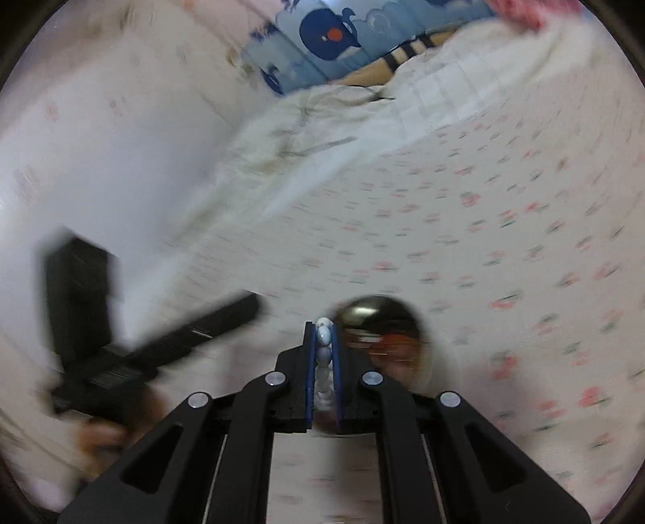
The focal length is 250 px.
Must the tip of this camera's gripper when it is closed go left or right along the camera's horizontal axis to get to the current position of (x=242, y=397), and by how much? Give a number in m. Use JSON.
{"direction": "left", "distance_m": 0.027}

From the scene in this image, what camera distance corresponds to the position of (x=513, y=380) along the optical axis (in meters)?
0.099

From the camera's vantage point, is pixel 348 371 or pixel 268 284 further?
pixel 268 284

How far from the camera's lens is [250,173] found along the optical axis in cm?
72.2

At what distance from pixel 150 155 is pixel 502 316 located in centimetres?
107.8

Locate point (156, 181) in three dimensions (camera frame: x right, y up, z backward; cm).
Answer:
(-61.5, 32.9, -71.8)

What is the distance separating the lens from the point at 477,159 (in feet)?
0.694

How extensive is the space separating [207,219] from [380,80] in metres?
0.702

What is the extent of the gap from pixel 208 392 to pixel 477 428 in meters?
0.349

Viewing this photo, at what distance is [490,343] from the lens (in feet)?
0.407

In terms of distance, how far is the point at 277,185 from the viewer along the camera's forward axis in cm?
67.6

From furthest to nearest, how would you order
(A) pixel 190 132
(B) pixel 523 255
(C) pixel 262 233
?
(A) pixel 190 132 > (C) pixel 262 233 > (B) pixel 523 255

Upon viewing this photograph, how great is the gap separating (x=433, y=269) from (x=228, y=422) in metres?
0.184

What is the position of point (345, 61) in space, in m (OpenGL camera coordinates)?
(0.079, 0.749, -0.652)

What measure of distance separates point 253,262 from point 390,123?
37.5 cm

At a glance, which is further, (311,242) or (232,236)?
(232,236)

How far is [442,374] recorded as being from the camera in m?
0.136

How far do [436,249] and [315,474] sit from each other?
0.689 feet

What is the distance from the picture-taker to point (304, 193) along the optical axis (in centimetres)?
50.0

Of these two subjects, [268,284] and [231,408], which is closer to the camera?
[231,408]

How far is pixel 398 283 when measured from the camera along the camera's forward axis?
0.701 feet

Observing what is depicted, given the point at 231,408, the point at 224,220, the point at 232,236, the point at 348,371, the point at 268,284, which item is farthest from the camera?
the point at 224,220

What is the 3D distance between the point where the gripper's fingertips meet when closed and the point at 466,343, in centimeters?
9.3

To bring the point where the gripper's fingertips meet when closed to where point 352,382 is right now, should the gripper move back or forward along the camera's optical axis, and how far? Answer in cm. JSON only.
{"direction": "back", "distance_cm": 4.9}

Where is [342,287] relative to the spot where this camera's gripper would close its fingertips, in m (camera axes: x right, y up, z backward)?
(0.019, 0.019, -0.129)

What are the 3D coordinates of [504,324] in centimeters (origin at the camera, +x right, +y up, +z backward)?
(11.4, -3.4, -12.3)

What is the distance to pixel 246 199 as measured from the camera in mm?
696
